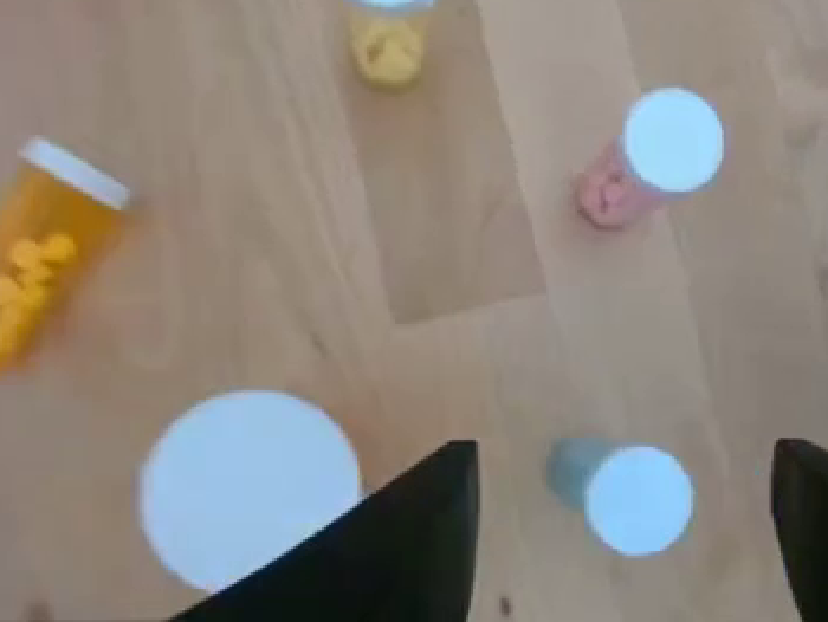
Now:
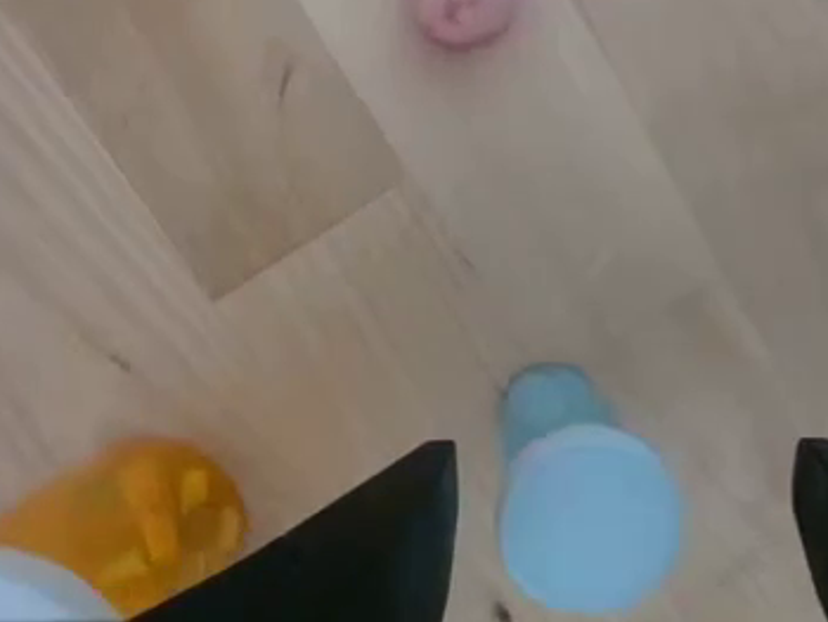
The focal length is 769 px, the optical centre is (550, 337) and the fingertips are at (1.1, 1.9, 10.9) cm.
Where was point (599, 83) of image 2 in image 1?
[673, 276]
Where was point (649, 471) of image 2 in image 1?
[677, 485]
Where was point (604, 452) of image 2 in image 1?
[654, 461]
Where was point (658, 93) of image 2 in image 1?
[708, 295]
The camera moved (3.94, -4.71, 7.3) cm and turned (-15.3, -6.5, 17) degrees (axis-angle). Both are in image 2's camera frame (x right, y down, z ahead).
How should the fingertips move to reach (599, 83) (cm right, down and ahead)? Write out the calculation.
In image 1: (673, 276)
Lens distortion: small
Without the rotation = (673, 276) rotated by (15.3, 6.5, -17) degrees = (717, 7)
Shift in x = 717 - 599 = 118 px
Pixels from centre = 717 - 550 = 167 px
Depth = (focal length · move right - pixels from centre · move ahead) / shift = (769 · 3.94 - 167 · 7.3) / 118 = (3029.86 - 1219.1) / 118 = 1810.76 / 118 = 15.3 cm
Right of the camera = (x - centre x) · depth / focal length = (599 - 550) · 15.3 / 769 = 1.0 cm
Down from the camera = (y - centre y) · depth / focal length = (83 - 337) · 15.3 / 769 = -5.1 cm
From the fingertips = (right, down, depth) - fingertips = (1.0, -5.1, 15.3) - (1.1, 1.9, 10.9) = (-0.1, -7.0, 4.4) cm
Would closing now pinch that exact spot? no
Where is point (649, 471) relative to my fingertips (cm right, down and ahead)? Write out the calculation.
In image 1: (677, 485)
Lens distortion: small
Without the rotation = (677, 485) rotated by (15.3, 6.5, -17) degrees = (775, 224)
Shift in y = 224 - 471 = -247 px
Pixels from centre = 224 - 337 = -113 px
Depth = (focal length · move down - pixels from centre · move ahead) / shift = (769 · (-4.71) - (-113) · 7.3) / (-247) = (-3621.99 - (-824.9)) / (-247) = -2797.09 / (-247) = 11.3 cm
Right of the camera = (x - centre x) · depth / focal length = (649 - 550) · 11.3 / 769 = 1.5 cm
Down from the camera = (y - centre y) · depth / focal length = (471 - 337) · 11.3 / 769 = 2.0 cm
From the fingertips = (right, down, depth) - fingertips = (1.5, 2.0, 11.3) - (1.1, 1.9, 10.9) = (0.4, 0.1, 0.4) cm
Would closing now pinch that exact spot? yes
